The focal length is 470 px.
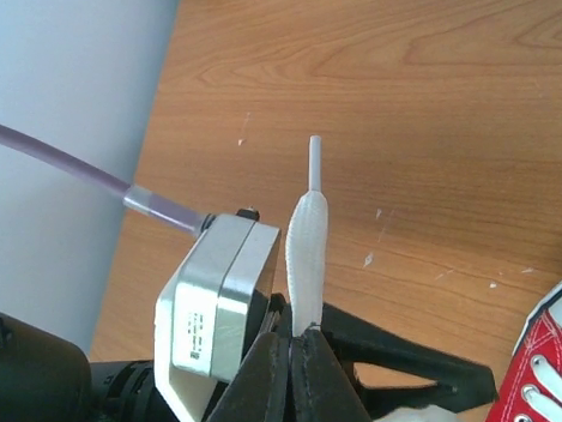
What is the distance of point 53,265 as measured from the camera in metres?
0.678

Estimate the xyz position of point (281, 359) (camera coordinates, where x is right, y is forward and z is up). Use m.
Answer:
(0.000, 0.079, -0.025)

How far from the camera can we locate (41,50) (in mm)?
624

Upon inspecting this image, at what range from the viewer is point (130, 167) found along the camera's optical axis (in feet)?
2.410

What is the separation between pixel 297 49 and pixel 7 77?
39.0cm

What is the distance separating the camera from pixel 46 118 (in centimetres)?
64.1

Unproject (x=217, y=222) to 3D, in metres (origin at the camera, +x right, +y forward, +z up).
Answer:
(-0.022, 0.161, -0.004)

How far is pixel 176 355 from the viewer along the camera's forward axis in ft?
0.493

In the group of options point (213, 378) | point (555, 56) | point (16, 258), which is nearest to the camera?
point (213, 378)

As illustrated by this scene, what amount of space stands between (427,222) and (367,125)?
0.348 feet

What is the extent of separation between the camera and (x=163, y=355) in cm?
15.1

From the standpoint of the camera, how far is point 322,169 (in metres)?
0.438

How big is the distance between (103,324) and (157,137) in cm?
27.3

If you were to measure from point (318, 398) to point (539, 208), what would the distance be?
292 mm

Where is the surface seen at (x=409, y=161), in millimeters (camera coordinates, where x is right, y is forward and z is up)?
(104, 377, 40)

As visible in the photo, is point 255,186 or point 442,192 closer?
point 442,192

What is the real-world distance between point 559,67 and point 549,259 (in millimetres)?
130

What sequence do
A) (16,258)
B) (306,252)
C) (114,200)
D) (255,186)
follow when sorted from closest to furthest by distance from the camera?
1. (306,252)
2. (255,186)
3. (16,258)
4. (114,200)

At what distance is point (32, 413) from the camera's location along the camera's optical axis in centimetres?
16.9

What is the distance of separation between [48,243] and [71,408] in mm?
546

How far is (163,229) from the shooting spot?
60.4 cm

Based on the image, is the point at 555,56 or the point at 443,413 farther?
the point at 555,56
